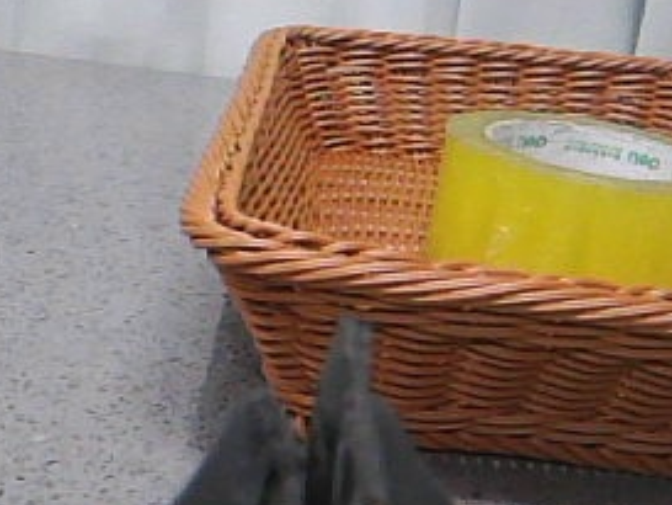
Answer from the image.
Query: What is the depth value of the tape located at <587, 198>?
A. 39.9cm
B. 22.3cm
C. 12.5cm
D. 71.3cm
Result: A
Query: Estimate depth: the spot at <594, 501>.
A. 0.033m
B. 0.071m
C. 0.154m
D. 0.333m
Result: D
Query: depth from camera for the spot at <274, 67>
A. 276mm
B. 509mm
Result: B
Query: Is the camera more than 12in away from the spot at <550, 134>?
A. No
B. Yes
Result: B
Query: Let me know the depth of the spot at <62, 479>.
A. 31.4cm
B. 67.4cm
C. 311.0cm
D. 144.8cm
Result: A
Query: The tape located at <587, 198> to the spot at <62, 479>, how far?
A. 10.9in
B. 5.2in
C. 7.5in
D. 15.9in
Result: C
